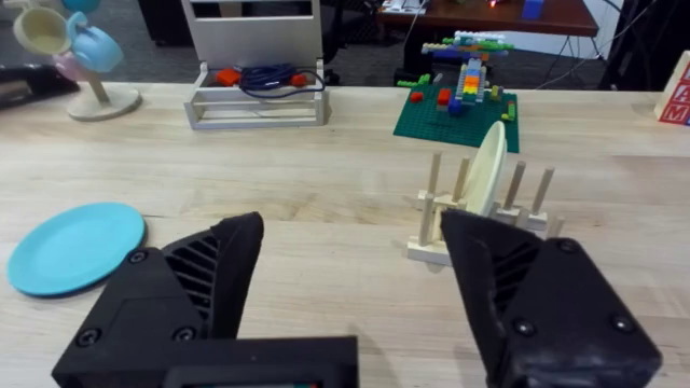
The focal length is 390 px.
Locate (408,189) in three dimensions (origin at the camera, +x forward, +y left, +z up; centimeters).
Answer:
(44.4, -6.5, -0.1)

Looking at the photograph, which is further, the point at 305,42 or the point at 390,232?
the point at 305,42

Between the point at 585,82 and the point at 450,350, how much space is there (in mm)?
2556

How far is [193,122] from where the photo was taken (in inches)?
21.37

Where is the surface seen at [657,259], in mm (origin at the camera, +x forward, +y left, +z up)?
(363, -284, -65)

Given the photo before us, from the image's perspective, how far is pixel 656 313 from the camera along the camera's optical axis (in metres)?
0.320

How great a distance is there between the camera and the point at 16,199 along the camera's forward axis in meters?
0.437

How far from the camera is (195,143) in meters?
0.519

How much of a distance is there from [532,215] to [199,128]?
433 mm

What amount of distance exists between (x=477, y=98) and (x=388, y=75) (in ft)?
6.436

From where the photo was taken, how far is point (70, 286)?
0.338 meters

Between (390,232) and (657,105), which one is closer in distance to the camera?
(390,232)

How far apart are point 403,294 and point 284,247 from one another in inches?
4.80

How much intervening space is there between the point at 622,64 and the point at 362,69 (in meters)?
1.400

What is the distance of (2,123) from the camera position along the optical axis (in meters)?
0.568

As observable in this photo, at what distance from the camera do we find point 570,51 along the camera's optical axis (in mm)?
2580

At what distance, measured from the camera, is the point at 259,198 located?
43.4 cm

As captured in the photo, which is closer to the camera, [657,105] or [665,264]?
[665,264]

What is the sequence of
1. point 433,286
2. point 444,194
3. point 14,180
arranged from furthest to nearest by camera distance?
point 14,180 > point 444,194 > point 433,286

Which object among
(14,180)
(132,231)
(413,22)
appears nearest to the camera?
(132,231)

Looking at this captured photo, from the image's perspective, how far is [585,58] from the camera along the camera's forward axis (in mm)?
2567

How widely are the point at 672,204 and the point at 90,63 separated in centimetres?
72.1

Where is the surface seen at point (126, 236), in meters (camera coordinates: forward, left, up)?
(0.385, 0.218, -0.047)
